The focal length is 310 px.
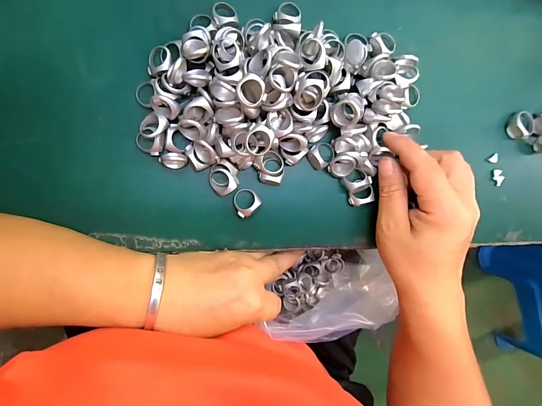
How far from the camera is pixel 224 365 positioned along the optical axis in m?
0.212

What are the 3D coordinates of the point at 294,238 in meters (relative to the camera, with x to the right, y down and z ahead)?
(0.019, 0.031, 0.272)

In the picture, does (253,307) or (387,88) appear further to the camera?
(387,88)

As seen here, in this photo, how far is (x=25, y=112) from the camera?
0.746 ft

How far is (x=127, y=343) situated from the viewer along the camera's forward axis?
18.9 centimetres

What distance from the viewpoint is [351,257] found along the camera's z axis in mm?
385

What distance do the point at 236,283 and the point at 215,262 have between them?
0.023 m

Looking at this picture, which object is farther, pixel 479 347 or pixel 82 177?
pixel 479 347

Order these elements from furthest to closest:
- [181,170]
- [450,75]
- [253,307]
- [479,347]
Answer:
[479,347] > [450,75] > [181,170] > [253,307]

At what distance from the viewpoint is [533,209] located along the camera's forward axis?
12.33 inches

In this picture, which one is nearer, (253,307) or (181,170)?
(253,307)

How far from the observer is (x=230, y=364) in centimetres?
21.4

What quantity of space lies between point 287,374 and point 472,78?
0.979 feet

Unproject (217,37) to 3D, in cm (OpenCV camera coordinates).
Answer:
(-4.0, -12.3, 22.7)

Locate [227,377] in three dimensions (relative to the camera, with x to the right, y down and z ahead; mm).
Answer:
(-30, 116, 203)

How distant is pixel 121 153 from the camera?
0.784 ft

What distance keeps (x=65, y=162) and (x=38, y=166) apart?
0.074 feet

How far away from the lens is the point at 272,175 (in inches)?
9.99

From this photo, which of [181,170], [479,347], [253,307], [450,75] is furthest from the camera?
[479,347]

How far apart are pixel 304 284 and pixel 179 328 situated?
0.180m

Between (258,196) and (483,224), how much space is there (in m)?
0.213

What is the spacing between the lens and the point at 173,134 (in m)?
0.239

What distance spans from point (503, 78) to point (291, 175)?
21.5 cm
